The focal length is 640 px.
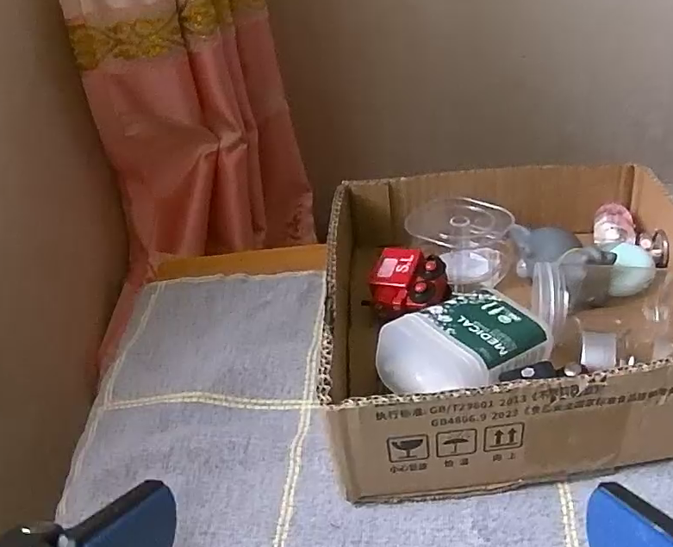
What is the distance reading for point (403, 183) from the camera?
1.553 ft

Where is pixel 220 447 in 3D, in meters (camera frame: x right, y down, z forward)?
(-0.069, 0.100, 0.362)

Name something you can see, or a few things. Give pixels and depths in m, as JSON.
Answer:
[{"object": "curtain", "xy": [183, 42], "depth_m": 0.635}, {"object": "red toy car", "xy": [407, 279], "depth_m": 0.403}, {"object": "cloth", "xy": [217, 430], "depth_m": 0.372}, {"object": "pink trinket", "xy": [613, 219], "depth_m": 0.440}, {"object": "cardboard box", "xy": [562, 438], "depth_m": 0.289}]

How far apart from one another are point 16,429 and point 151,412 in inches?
10.25

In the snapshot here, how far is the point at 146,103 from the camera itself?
2.202ft

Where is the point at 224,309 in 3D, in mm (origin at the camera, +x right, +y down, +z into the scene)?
(-84, 26, 475)

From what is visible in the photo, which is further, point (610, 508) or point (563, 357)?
point (563, 357)

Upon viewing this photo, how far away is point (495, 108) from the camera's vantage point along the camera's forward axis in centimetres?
92.8

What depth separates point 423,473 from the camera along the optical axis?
30.2 cm

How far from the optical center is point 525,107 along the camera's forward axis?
3.004 feet

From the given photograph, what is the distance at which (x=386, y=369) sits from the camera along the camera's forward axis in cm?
32.6

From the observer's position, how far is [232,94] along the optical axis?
0.690 meters

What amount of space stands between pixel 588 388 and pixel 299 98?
79.1cm

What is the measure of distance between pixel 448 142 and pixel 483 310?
67.4 cm

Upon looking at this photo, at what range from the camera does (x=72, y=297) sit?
0.679 meters

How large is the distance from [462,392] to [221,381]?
0.187m

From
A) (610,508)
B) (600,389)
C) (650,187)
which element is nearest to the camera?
(610,508)
